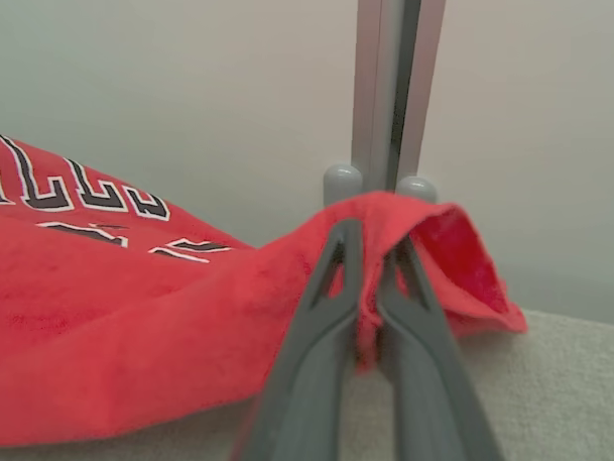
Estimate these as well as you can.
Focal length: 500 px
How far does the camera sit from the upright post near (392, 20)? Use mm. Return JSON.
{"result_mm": 375}

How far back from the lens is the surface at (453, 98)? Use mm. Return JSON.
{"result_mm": 390}

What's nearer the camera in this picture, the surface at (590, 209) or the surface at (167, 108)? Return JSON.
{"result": "surface at (590, 209)"}

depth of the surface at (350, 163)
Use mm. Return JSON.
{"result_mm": 464}

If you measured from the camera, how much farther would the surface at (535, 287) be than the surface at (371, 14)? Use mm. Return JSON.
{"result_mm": 113}

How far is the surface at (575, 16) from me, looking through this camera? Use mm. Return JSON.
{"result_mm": 322}

